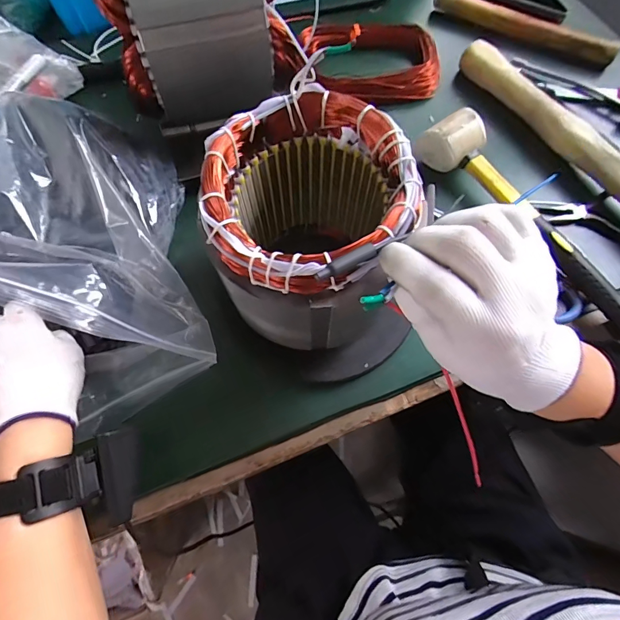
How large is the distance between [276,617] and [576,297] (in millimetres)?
470

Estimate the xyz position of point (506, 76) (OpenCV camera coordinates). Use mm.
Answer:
(225, -269, 454)

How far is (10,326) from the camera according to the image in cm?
29.1

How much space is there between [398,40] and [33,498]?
0.60m

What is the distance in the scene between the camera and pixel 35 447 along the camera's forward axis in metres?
0.25

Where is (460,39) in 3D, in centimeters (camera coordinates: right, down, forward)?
(20.6, -37.0, 54.0)

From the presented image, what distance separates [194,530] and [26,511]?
2.869 ft

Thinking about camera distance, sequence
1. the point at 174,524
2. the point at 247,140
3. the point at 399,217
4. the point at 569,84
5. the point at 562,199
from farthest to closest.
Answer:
the point at 174,524, the point at 569,84, the point at 562,199, the point at 247,140, the point at 399,217

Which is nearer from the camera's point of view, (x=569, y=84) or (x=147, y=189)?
(x=147, y=189)

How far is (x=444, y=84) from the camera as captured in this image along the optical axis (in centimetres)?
50.6

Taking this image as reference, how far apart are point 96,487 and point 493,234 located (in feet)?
1.01

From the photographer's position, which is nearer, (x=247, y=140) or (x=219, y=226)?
(x=219, y=226)

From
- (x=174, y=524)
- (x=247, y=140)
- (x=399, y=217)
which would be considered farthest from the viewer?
(x=174, y=524)

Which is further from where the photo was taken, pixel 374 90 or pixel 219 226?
pixel 374 90

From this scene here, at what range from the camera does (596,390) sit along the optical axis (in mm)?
238

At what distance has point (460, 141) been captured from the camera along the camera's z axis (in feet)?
1.32

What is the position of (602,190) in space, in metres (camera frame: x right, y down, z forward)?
(0.320, -0.131, 0.436)

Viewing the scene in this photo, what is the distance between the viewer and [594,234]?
1.427 feet

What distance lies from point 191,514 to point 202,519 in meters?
0.05

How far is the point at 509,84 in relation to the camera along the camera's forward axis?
0.46 meters

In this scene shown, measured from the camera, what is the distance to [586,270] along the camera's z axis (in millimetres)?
380

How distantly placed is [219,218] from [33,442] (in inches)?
7.64

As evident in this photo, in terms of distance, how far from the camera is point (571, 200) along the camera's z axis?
452 mm
